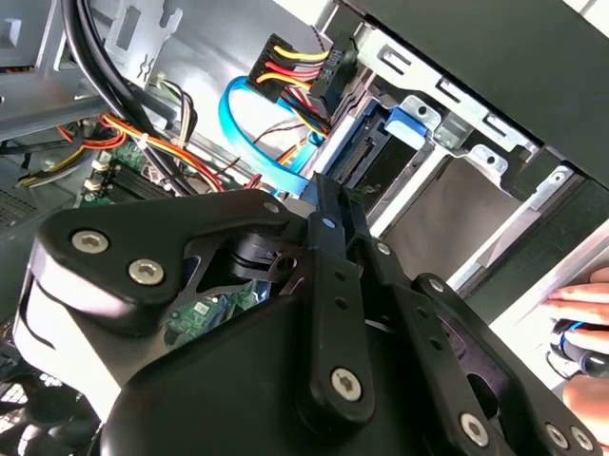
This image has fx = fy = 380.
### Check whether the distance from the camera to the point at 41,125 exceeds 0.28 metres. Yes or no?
no

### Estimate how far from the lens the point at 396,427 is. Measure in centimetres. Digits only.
7

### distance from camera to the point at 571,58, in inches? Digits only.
5

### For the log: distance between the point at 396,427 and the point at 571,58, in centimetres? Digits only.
13

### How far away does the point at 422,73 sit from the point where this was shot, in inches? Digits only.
5

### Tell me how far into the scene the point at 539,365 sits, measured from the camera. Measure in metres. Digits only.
0.39

